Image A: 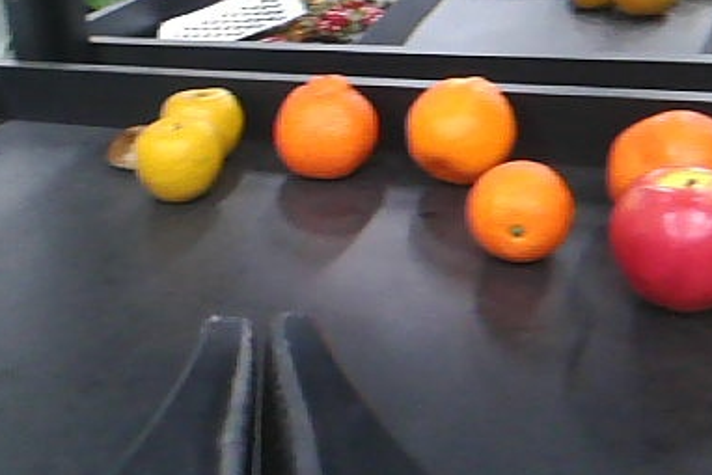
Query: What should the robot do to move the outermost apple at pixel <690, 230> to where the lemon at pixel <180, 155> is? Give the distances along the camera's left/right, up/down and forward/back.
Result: Left by 34.1cm; up by 4.7cm; forward by 25.3cm.
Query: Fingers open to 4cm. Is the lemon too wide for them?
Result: Yes.
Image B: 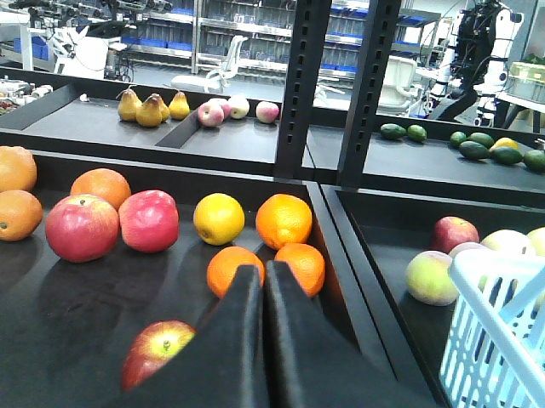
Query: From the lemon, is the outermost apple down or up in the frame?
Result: Down.
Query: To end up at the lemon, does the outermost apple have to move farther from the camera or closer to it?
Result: Farther.
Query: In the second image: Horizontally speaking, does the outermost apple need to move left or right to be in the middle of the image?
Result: Right.
